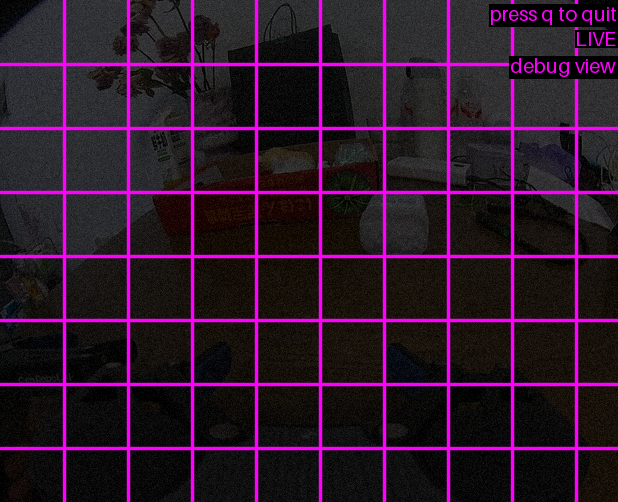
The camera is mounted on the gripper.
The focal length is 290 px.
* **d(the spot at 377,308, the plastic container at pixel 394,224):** 8.7 cm.
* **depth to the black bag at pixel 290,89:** 49.9 cm.
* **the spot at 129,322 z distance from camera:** 24.5 cm.
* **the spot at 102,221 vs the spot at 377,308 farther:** The spot at 102,221.
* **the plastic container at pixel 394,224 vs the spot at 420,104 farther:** The spot at 420,104.
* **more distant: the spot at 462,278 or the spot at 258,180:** The spot at 258,180.
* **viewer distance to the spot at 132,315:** 25.4 cm.
